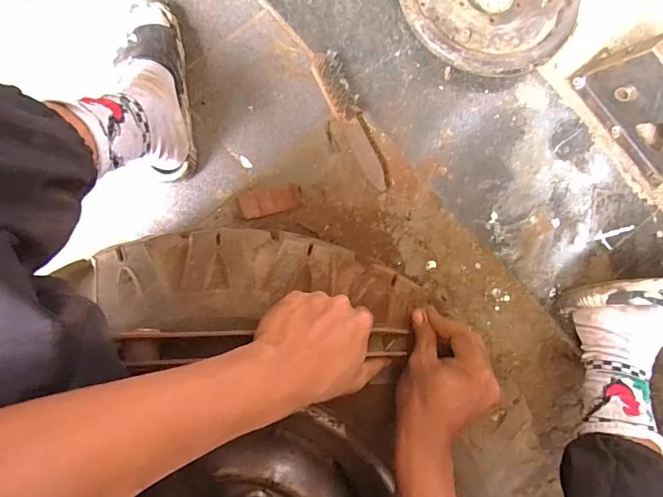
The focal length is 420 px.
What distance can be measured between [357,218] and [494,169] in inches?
9.45

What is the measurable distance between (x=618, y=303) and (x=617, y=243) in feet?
0.463

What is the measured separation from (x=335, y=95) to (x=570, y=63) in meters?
0.410

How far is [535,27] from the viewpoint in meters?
0.669

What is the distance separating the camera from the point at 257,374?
0.306m

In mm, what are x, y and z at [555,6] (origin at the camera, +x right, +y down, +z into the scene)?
(359, -386, 671)

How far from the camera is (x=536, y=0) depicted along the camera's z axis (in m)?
0.675

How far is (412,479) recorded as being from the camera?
362mm

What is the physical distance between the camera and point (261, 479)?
454 millimetres

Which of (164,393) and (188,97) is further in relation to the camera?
(188,97)

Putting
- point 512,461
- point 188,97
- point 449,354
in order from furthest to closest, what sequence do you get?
point 188,97
point 512,461
point 449,354

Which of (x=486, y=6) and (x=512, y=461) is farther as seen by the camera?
(x=486, y=6)

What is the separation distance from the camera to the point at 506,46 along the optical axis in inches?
26.13

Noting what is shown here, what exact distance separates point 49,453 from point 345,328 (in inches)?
8.45

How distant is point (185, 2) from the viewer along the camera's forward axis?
0.632 m

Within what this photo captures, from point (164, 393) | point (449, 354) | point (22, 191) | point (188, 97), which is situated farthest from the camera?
point (188, 97)

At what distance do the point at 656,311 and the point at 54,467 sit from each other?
2.340 feet

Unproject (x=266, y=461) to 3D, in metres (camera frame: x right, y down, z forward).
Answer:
(-0.072, 0.235, 0.466)

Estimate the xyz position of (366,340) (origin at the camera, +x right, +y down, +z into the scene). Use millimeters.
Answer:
(31, 81, 370)

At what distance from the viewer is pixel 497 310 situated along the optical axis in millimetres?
671

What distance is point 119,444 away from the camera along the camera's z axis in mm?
236

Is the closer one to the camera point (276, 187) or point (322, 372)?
point (322, 372)
